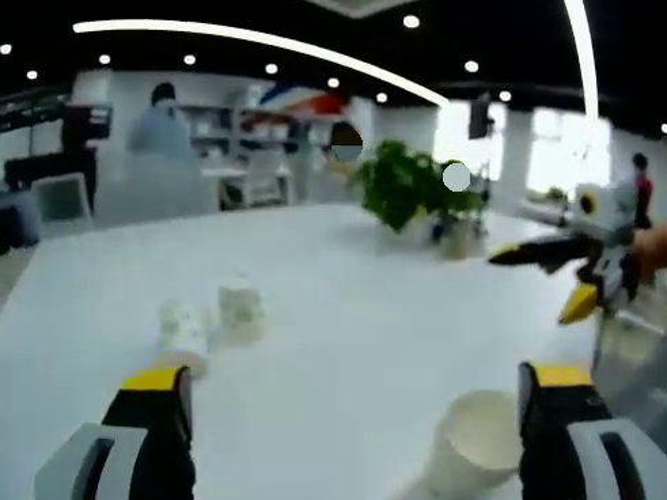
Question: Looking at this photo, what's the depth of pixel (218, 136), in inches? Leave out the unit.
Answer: 178.7

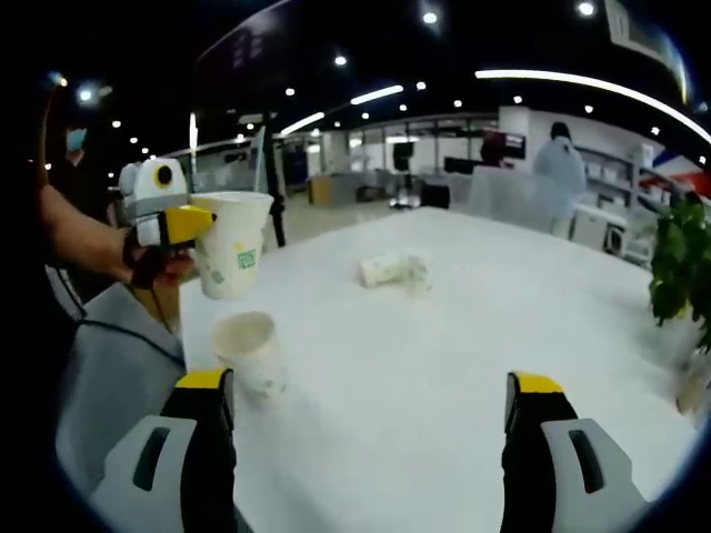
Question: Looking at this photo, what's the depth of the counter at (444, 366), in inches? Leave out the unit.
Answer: 10.9

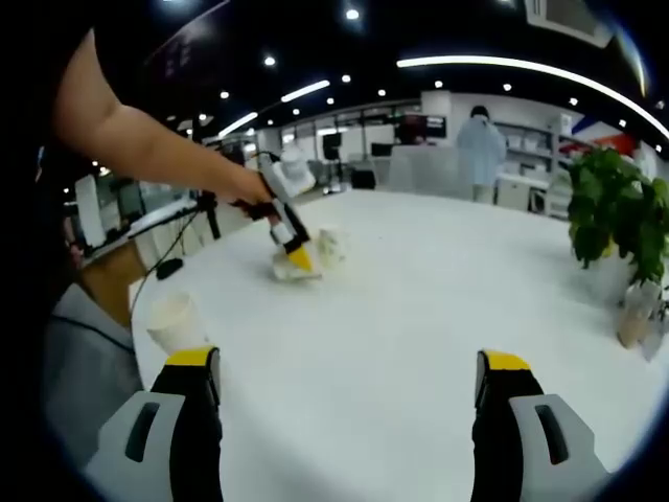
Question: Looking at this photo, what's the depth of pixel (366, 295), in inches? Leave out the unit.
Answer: 14.0

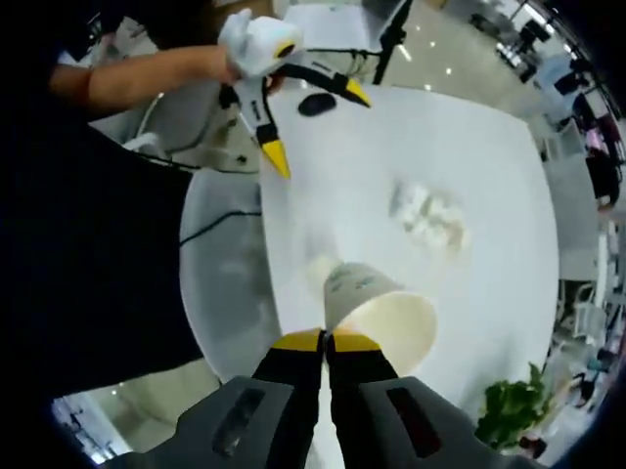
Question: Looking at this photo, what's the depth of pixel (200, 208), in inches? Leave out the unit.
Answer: 12.3

